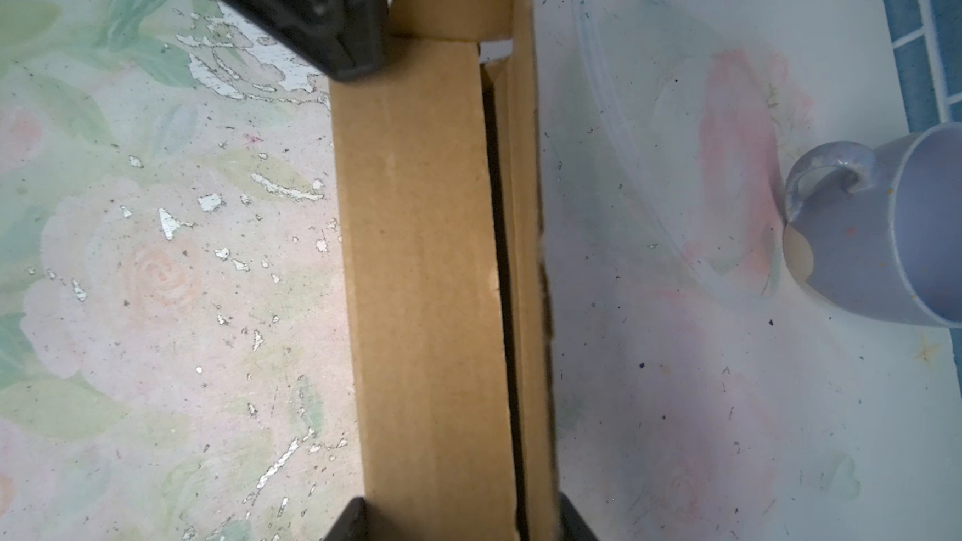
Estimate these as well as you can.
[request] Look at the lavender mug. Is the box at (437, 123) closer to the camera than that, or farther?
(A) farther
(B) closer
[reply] (B)
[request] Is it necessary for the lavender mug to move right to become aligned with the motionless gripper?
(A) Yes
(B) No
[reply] (B)
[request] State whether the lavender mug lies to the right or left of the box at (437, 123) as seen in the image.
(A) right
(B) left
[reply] (A)
